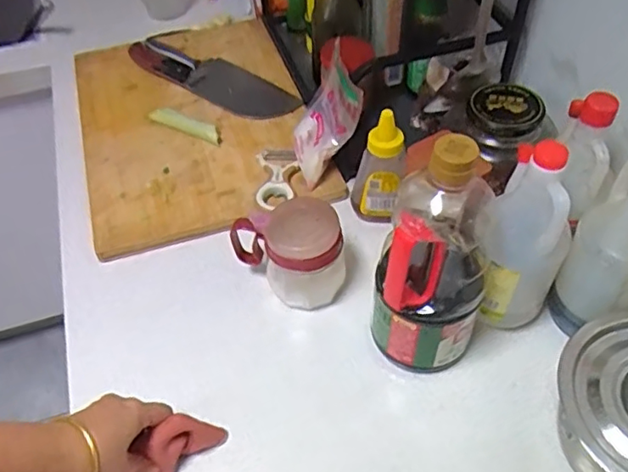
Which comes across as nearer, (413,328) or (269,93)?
(413,328)

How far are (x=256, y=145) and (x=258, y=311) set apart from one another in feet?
0.845

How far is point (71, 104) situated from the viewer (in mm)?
924

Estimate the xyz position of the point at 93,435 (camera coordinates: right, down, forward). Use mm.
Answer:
(-176, 159, 479)

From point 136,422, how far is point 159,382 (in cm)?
14.1

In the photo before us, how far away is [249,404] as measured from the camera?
24.09 inches

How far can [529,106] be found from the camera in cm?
67.3

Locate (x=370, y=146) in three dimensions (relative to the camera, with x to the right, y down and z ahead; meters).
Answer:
(0.063, -0.100, 0.672)

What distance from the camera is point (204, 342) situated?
66.3 cm

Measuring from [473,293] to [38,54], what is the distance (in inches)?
34.37

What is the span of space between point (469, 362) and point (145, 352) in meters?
0.351

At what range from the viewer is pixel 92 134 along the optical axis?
2.903 feet

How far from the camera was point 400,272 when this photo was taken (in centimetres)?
51.1

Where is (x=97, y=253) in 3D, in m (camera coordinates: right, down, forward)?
(-0.260, 0.021, 0.719)

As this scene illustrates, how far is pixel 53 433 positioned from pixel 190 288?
281 mm

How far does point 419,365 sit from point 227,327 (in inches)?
8.52

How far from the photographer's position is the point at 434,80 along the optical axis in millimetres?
748

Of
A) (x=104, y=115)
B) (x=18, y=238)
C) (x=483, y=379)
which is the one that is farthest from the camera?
(x=18, y=238)

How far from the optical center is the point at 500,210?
1.810ft

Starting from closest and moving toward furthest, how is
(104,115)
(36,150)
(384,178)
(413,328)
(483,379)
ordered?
(413,328)
(483,379)
(384,178)
(104,115)
(36,150)

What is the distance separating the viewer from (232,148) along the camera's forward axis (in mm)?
824

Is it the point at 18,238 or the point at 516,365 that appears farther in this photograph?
the point at 18,238

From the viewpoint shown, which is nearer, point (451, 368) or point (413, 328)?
point (413, 328)
